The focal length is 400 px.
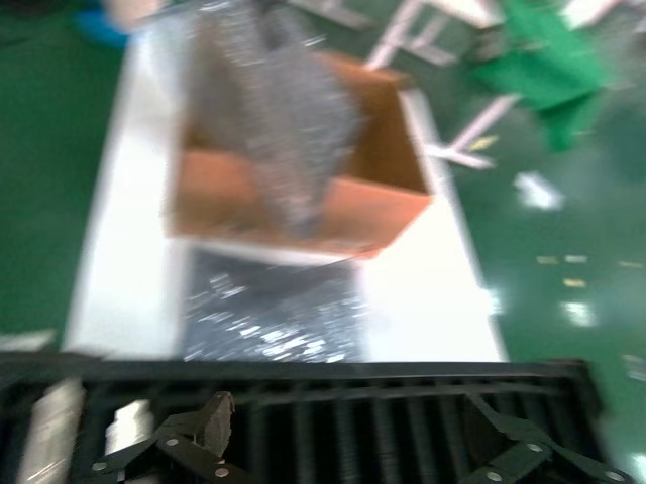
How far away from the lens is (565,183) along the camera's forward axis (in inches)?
101.26

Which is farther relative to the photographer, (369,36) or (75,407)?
(369,36)

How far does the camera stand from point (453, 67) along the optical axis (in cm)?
278.6

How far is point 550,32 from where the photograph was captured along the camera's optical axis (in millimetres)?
1597

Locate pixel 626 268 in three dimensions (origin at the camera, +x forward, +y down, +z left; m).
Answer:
(2.356, 0.145, -1.814)

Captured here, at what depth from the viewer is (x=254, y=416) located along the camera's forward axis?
326mm

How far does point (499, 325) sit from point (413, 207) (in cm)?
139.5

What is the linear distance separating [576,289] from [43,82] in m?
2.517

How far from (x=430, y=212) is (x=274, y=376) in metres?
0.498

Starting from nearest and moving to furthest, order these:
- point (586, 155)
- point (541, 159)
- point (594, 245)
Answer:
point (594, 245) < point (541, 159) < point (586, 155)

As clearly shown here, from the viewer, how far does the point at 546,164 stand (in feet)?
8.490

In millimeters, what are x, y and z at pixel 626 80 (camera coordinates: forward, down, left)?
(4290, -1808, -3304)

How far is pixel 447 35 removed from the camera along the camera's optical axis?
9.869ft

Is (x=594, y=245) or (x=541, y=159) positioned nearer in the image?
(x=594, y=245)

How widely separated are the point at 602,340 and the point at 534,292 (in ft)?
1.414

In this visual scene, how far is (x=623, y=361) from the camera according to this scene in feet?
6.269

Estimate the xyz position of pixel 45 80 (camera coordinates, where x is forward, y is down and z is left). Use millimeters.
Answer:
(1364, -575, 974)

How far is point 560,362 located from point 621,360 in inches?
75.50

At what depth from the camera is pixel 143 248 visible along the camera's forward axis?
486 mm

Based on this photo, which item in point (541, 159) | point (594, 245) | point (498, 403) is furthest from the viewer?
point (541, 159)

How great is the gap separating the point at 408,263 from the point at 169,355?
1.271 feet

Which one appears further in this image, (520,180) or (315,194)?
(520,180)

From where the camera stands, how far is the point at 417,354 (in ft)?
1.871
